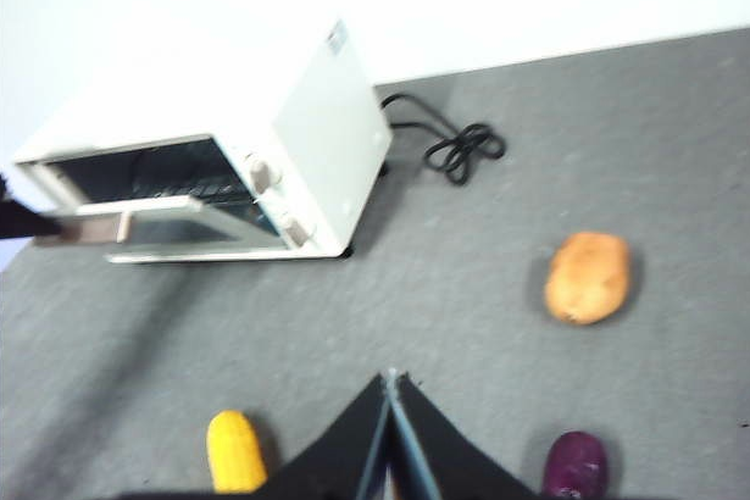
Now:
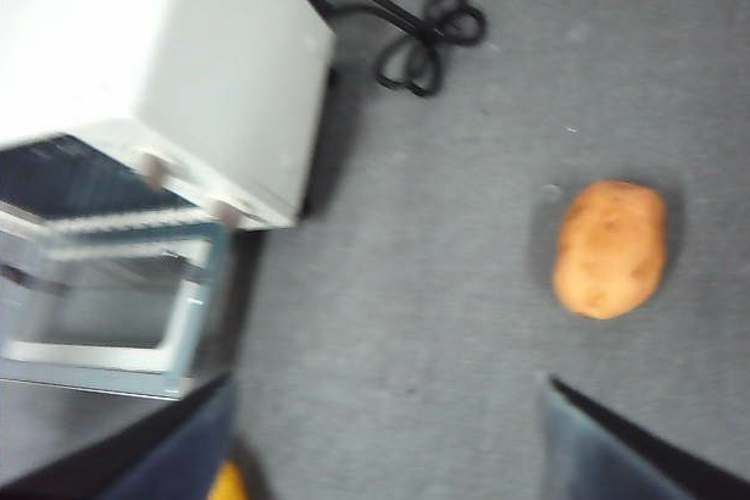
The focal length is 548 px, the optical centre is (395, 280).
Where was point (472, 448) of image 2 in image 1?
[467, 425]
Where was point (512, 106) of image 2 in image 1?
[521, 197]
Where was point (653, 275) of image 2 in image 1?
[619, 290]
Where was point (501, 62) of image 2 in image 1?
[515, 171]
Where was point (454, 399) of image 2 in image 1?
[455, 389]
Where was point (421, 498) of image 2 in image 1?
hidden
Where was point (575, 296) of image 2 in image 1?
[560, 298]
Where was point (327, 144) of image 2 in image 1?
[373, 212]
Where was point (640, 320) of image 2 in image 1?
[609, 336]
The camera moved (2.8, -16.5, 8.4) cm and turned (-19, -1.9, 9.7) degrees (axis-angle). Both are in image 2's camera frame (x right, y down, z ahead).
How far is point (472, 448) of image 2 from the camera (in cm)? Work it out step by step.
Match in image 1: (467, 425)
Lens distortion: small
Corrected for the turn = (467, 425) rotated by (19, 1.9, -9.7) degrees = (491, 226)
Shift in y = 226 − 448 = -222 px
Pixels from centre = 226 − 280 = -54 px
Depth = (focal length × move down − pixels from centre × move ahead) ÷ shift = (548 × (-16.5) − (-54) × 8.4) ÷ (-222) = (-9042 − (-453.6)) ÷ (-222) = -8588.4 ÷ (-222) = 38.7 cm
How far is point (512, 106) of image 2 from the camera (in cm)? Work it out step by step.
Match in image 1: (521, 197)
Lens distortion: small
Corrected for the turn = (521, 197) rotated by (19, 1.9, -9.7) degrees = (522, -33)
Shift in y = -33 − 106 = -139 px
Pixels from centre = -33 − 280 = -313 px
Depth = (focal length × move down − pixels from centre × move ahead) ÷ shift = (548 × (-16.5) − (-313) × 8.4) ÷ (-139) = (-9042 − (-2629.2)) ÷ (-139) = -6412.8 ÷ (-139) = 46.1 cm
